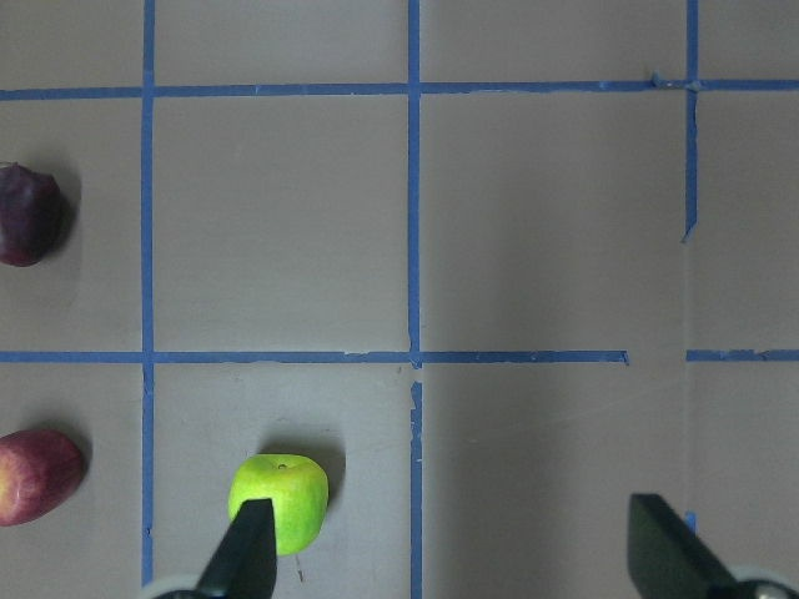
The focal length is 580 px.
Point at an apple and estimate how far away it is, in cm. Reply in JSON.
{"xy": [287, 479], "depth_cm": 45.3}
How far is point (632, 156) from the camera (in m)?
0.505
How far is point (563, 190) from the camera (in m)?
0.506
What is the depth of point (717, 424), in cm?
50.3
